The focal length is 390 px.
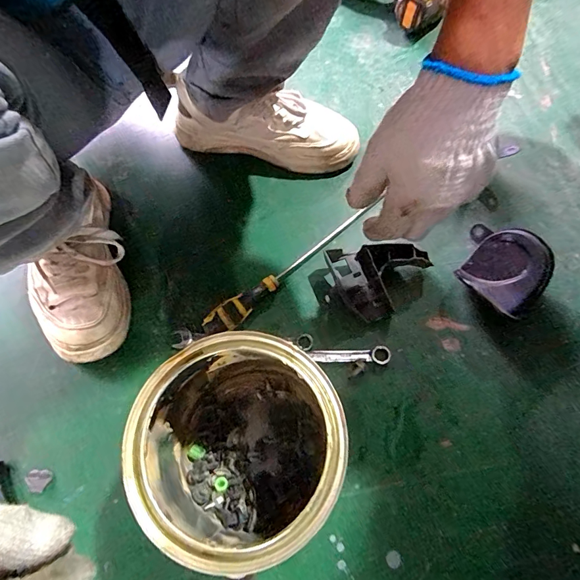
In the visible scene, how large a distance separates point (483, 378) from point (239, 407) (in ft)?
0.910

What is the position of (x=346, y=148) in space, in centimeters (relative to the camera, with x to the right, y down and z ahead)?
(7.9, -19.6, 54.0)

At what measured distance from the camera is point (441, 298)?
481 millimetres

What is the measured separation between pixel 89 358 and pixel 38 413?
0.084 metres

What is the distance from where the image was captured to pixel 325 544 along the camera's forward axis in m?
0.381

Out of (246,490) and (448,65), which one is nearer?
(448,65)

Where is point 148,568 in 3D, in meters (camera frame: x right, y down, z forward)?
(-0.138, 0.272, 0.380)

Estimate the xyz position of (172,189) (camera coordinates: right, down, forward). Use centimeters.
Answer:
(-17.2, -14.7, 57.1)

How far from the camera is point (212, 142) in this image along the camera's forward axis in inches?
22.10

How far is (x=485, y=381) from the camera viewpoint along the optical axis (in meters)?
0.441

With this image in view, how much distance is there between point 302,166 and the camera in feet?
1.822

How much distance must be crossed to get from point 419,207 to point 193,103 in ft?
1.160

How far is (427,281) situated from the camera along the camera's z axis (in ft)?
1.609

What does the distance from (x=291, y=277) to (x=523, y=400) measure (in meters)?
0.300

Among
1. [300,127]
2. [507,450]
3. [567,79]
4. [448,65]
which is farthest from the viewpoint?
[567,79]

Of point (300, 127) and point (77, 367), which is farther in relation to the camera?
point (300, 127)

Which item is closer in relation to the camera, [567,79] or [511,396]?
[511,396]

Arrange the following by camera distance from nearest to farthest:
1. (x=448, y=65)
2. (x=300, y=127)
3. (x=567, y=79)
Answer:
1. (x=448, y=65)
2. (x=300, y=127)
3. (x=567, y=79)

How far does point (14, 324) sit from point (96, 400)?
152 mm

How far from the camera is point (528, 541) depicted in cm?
38.1

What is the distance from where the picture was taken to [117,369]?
46.0cm

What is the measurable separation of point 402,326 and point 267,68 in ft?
1.070

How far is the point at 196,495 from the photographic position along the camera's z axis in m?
0.383
